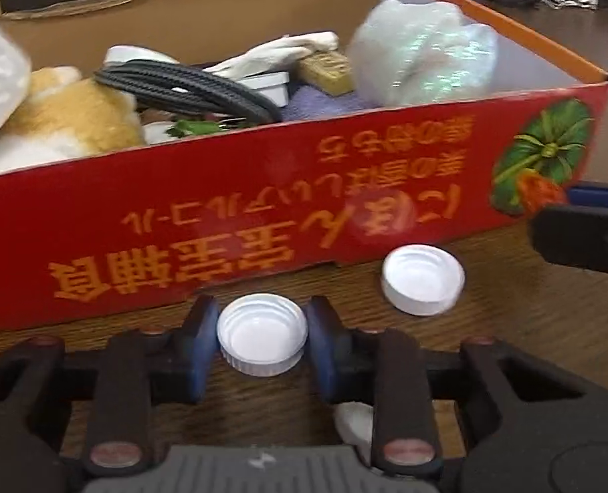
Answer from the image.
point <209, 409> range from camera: 5.9 inches.
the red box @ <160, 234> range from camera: 6.1 inches.
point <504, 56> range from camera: 9.7 inches.
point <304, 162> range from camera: 6.0 inches.
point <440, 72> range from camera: 7.3 inches.
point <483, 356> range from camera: 3.8 inches.
